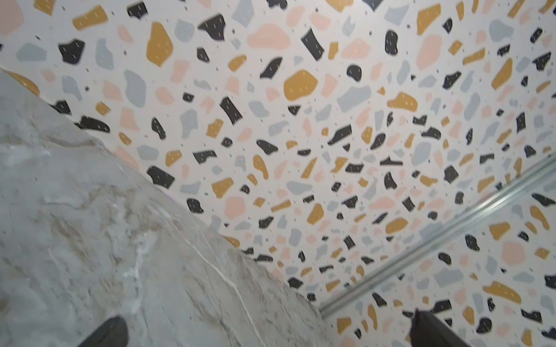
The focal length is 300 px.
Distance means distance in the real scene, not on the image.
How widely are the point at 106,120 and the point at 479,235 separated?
0.96 meters

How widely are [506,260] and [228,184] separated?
2.410ft

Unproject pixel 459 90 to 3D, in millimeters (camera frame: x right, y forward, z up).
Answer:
(385, 655, 168)

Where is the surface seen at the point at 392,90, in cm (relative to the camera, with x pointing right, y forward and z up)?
(23.1, 61.8, 15.7)

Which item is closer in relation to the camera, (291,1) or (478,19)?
(291,1)

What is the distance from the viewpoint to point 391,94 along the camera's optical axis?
0.62 metres

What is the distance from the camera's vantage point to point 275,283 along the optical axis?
2.565ft

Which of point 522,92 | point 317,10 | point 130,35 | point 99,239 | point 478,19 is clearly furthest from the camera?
point 522,92

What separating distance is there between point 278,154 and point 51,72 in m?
0.41

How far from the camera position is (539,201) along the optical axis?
83.2 cm

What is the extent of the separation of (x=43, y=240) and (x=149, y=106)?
263 mm

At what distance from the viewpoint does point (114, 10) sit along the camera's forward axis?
0.43 m

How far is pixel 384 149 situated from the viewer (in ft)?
2.29

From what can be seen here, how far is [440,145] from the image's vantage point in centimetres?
73.3

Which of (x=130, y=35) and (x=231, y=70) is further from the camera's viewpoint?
(x=231, y=70)

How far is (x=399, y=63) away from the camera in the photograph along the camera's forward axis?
0.59 meters

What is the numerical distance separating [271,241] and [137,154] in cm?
38.2

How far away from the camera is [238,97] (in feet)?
1.80

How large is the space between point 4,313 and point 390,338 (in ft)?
2.83

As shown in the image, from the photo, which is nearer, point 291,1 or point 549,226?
point 291,1

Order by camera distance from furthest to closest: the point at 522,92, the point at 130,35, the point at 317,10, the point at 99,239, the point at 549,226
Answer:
the point at 549,226, the point at 522,92, the point at 317,10, the point at 130,35, the point at 99,239

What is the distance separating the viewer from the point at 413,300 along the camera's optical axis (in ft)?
2.87

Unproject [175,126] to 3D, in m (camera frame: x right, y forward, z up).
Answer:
(-0.192, 0.552, 0.081)
